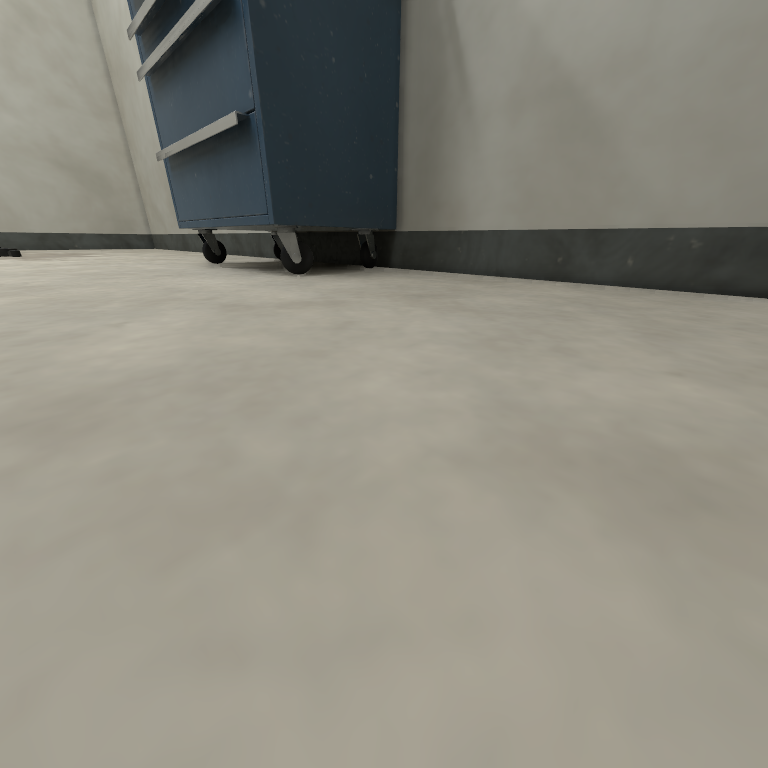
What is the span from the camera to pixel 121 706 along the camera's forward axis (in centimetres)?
7.0

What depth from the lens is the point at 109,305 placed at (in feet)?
1.587

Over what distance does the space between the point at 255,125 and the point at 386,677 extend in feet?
3.154

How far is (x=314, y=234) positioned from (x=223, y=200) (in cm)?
51.4

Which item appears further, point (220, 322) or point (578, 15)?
point (578, 15)

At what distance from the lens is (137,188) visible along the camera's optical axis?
2.726m

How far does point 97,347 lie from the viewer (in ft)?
0.982

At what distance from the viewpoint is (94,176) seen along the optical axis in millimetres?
2523

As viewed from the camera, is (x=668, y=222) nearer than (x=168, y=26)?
Yes

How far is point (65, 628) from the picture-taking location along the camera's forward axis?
8.4cm

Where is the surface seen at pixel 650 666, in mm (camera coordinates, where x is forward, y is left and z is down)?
(78, -64, 68)

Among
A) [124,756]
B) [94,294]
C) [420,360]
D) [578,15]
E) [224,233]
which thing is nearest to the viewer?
[124,756]

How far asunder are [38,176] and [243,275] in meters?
2.809

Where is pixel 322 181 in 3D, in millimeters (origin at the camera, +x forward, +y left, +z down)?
(848, 162, -534)

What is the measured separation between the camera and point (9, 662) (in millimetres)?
78

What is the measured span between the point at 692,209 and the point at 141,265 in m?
1.589

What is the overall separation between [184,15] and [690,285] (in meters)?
1.246

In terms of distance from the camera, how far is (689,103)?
58.8cm

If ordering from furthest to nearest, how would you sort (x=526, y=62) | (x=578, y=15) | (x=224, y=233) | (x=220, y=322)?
(x=224, y=233)
(x=526, y=62)
(x=578, y=15)
(x=220, y=322)

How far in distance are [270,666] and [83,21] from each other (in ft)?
13.163

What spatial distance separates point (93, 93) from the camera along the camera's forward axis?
94.47 inches

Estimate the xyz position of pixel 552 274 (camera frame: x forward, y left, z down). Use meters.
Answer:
(0.819, -0.429, -0.278)

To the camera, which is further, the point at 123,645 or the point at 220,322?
the point at 220,322
